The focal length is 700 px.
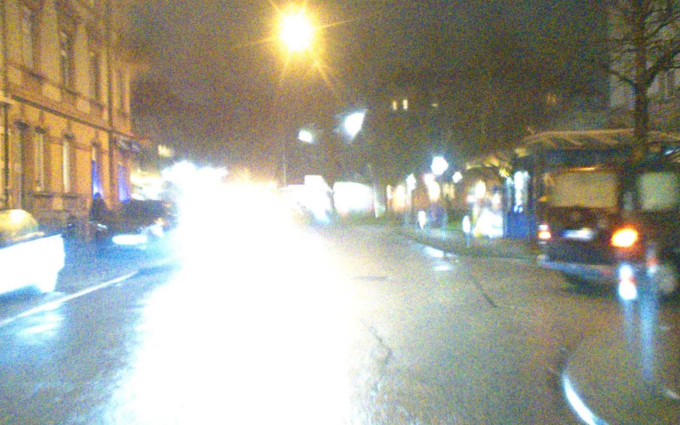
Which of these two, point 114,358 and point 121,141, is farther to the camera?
point 121,141

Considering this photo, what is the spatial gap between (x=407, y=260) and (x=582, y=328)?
336 inches

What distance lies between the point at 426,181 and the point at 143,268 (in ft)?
68.7

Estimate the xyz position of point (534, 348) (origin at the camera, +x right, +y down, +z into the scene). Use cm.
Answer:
(205, 136, 747)

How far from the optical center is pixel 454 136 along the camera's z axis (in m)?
37.3

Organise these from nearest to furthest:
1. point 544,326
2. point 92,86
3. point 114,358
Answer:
1. point 114,358
2. point 544,326
3. point 92,86

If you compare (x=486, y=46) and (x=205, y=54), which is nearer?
(x=486, y=46)

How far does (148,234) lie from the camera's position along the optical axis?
19.5 meters

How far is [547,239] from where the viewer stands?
11146 mm

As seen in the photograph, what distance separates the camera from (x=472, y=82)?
31741mm

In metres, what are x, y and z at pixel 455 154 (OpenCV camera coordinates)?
(5.01, -2.42, 30.70)

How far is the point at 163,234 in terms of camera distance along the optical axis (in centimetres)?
1973

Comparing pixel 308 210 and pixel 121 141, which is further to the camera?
pixel 308 210

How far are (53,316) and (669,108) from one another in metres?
29.2

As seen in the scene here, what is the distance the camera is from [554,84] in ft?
57.1

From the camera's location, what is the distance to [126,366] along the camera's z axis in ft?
22.3

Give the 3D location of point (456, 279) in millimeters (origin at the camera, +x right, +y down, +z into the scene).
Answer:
(2104, 1153, 12762)

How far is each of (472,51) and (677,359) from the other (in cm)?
2544

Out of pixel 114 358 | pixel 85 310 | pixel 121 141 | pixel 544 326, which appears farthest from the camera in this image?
pixel 121 141

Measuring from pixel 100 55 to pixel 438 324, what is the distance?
2568 cm

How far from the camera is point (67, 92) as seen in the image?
84.6 ft

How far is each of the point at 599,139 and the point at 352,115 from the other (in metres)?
28.6

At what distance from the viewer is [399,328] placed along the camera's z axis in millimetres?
8207
